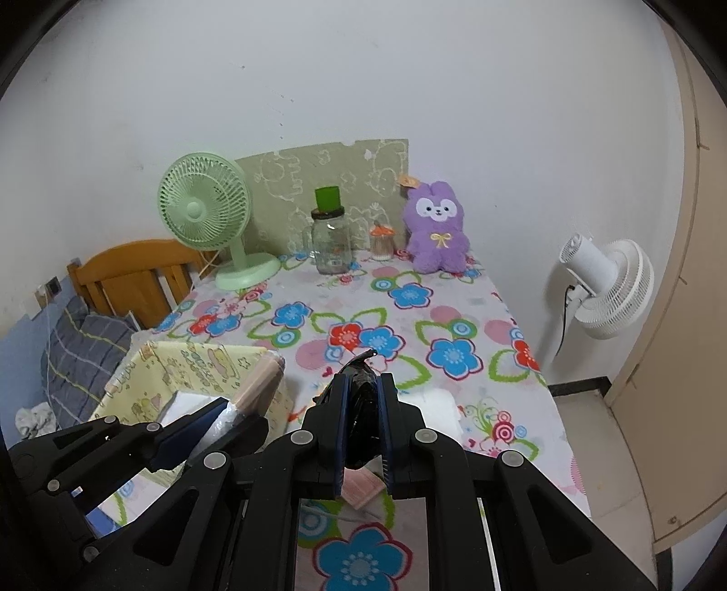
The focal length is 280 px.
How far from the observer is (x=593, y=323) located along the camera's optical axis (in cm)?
51.2

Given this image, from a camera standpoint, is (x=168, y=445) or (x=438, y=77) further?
(x=438, y=77)

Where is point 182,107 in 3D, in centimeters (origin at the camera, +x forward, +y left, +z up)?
(49.2, 48.8, 55.5)

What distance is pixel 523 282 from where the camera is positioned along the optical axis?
73.0cm

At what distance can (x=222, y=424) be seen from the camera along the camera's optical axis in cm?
11.5

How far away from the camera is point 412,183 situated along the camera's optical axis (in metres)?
0.595

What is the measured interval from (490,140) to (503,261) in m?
0.333

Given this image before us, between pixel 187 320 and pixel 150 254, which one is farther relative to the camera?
pixel 150 254

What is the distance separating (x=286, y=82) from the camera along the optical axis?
479 millimetres

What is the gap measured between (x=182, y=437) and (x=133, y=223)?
97.4 cm

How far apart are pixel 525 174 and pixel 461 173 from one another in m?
0.179

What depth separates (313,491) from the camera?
6.6cm

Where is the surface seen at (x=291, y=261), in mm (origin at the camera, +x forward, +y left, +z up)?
(694, 180, 128)

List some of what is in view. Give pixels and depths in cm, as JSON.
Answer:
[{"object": "crumpled black plastic bag", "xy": [361, 387], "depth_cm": 11.5}, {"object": "worktop", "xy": [409, 309], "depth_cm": 47.5}]

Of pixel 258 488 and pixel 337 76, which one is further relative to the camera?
pixel 337 76

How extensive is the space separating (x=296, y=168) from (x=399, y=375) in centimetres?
54.5

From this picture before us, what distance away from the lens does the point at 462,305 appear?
1.546ft

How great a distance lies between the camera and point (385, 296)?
51.6cm
